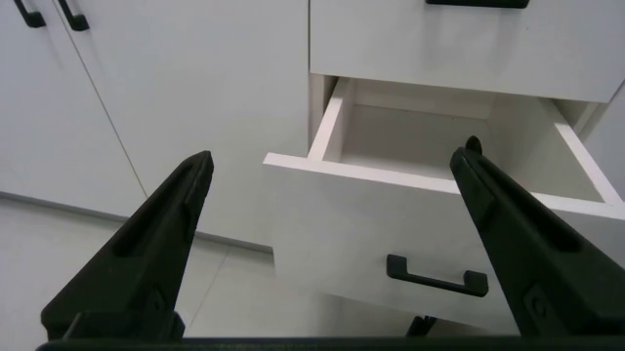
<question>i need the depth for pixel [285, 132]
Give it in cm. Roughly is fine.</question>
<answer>52 centimeters</answer>
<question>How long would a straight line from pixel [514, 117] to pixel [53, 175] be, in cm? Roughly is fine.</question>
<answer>97 centimeters</answer>
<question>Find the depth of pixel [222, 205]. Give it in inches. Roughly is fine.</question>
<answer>26 inches</answer>
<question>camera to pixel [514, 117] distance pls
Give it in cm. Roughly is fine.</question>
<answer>54 centimeters</answer>
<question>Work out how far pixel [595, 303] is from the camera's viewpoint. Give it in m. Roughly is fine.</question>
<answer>0.07 meters</answer>
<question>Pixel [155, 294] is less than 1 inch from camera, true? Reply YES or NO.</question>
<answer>NO</answer>
